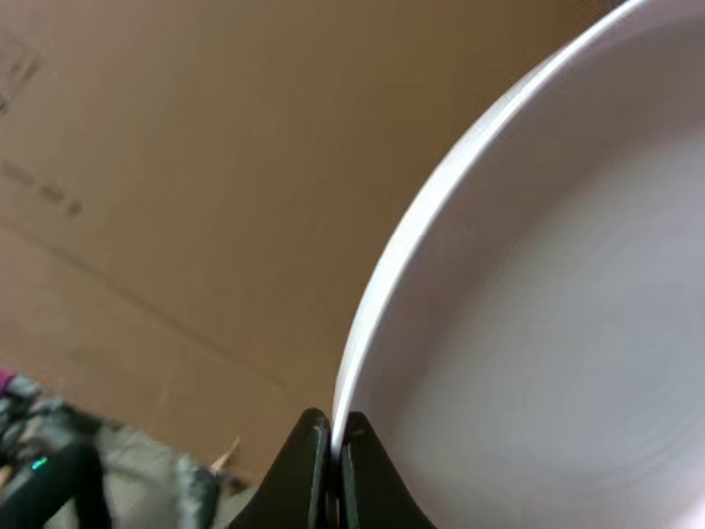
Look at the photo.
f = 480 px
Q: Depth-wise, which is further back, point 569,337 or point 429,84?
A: point 429,84
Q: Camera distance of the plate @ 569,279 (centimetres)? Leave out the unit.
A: 12.3
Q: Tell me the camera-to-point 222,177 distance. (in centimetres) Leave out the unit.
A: 49.7
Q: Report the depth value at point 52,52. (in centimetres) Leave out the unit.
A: 40.5
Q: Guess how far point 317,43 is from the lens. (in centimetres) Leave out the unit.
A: 48.7
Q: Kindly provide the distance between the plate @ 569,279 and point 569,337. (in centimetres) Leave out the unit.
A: 1.6
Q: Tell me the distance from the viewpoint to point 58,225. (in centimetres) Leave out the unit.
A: 45.5
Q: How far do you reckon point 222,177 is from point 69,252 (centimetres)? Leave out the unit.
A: 17.0
